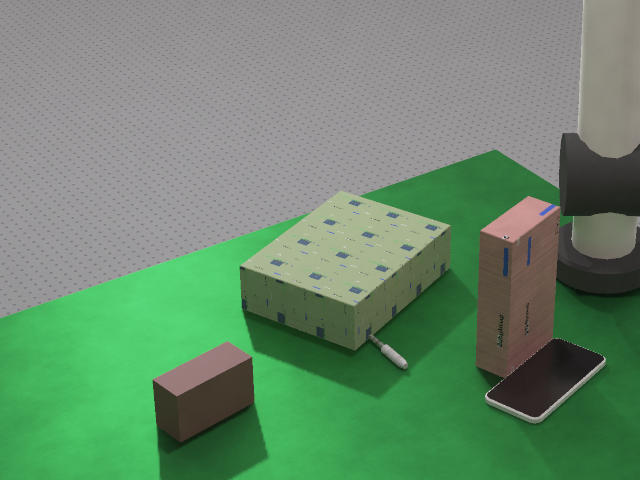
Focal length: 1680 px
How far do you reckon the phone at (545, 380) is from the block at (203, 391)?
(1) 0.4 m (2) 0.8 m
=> 1
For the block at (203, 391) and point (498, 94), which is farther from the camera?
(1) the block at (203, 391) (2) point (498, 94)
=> 2
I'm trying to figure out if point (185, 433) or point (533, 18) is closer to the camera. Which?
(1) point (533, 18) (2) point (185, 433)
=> 2
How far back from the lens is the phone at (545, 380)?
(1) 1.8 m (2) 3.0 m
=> 1
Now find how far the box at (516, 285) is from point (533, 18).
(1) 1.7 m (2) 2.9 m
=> 2
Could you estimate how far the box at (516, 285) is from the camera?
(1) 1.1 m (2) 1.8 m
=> 2
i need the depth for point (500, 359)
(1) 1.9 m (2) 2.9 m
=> 1
